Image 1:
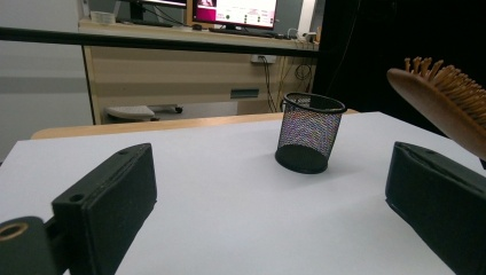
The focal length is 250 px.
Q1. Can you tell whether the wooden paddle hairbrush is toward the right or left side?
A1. right

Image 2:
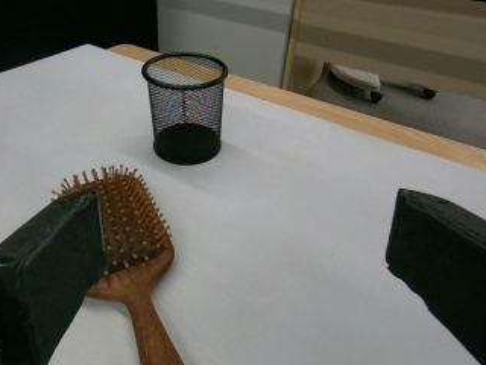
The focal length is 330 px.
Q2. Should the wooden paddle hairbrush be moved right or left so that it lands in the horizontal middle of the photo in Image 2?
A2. right

